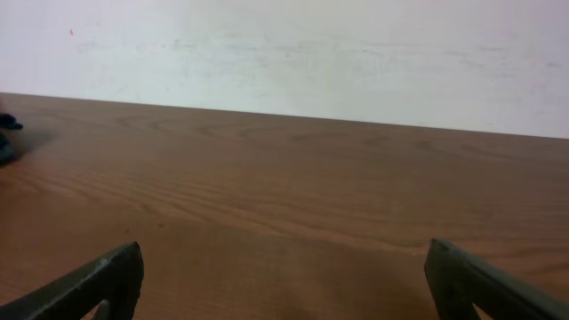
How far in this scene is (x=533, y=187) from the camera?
0.399m

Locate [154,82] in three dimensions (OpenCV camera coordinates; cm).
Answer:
(-29.6, -17.8, 66.7)

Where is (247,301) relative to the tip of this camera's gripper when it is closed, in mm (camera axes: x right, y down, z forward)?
(-31, 95, 166)

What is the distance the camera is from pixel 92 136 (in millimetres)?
557

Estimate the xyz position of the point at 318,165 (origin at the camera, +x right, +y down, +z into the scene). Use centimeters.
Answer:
(5.8, 1.1, 45.5)

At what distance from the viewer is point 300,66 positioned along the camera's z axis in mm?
563

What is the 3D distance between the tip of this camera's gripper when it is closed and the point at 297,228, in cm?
25.0

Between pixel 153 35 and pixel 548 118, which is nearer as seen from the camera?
pixel 548 118

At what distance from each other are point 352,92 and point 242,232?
363 mm

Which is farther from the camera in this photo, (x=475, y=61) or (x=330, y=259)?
(x=475, y=61)

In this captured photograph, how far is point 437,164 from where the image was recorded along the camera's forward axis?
452 millimetres

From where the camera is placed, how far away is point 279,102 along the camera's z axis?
2.007 feet

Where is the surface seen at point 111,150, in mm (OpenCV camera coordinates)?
(-301, -14, 507)

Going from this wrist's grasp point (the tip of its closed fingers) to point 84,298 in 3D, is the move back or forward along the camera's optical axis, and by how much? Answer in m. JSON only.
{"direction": "back", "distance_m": 0.026}

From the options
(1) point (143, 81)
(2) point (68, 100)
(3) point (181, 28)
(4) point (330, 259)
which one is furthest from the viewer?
(2) point (68, 100)

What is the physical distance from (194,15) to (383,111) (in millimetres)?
419

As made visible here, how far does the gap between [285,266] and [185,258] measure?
10.7 centimetres

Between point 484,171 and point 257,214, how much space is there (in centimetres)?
35.0

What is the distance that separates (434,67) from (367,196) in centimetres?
28.8

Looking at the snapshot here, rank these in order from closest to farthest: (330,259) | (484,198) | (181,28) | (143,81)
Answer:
(330,259), (484,198), (181,28), (143,81)

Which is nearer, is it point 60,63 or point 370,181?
point 370,181

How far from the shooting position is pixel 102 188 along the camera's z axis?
1.349ft

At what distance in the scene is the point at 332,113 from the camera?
593 millimetres

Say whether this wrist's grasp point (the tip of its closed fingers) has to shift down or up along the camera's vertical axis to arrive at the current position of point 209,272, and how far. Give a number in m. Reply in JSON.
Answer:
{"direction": "down", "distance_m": 0.079}

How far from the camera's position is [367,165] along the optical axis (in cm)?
45.3

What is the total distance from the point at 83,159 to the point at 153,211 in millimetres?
216

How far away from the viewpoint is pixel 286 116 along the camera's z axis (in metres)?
0.623
